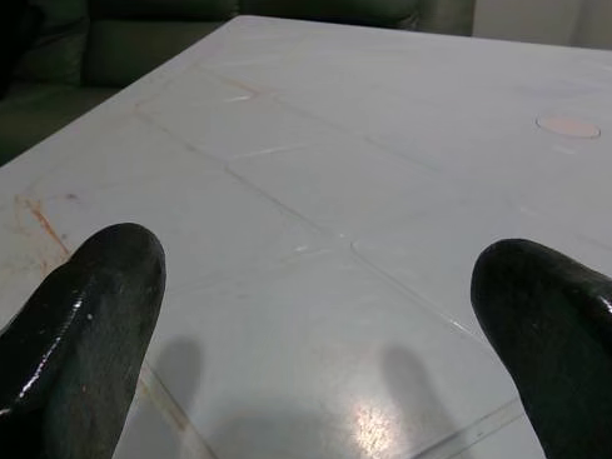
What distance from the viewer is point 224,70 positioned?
50.9 cm

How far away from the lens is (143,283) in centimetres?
8.9

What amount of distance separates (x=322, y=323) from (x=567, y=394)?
12.6 centimetres

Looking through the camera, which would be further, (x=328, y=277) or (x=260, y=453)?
(x=328, y=277)

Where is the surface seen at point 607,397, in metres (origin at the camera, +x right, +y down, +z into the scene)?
(0.040, 0.022, 0.069)

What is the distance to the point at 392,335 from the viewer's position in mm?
197

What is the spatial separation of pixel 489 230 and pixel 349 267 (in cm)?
8.7

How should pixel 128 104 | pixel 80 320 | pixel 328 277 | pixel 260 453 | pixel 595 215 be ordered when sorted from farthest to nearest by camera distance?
1. pixel 128 104
2. pixel 595 215
3. pixel 328 277
4. pixel 260 453
5. pixel 80 320

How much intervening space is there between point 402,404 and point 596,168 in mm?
273

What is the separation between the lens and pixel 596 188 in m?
0.33

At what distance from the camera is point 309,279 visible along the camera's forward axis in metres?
0.22

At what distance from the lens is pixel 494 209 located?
29.2 centimetres

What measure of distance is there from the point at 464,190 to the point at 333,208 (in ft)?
0.29

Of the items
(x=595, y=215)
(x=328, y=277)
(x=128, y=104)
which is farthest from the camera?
(x=128, y=104)

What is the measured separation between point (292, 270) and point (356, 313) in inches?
1.44

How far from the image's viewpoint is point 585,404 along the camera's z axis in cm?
7.3

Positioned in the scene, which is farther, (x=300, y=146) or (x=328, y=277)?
(x=300, y=146)

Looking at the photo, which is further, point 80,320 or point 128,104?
point 128,104

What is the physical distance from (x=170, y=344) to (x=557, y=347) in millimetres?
136

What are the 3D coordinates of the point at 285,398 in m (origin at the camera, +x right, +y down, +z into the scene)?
(-0.007, 0.055, 0.167)

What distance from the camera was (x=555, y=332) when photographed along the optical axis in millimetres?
80

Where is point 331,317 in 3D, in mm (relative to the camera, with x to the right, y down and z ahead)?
(10, 35, 202)

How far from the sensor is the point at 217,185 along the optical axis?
0.956ft
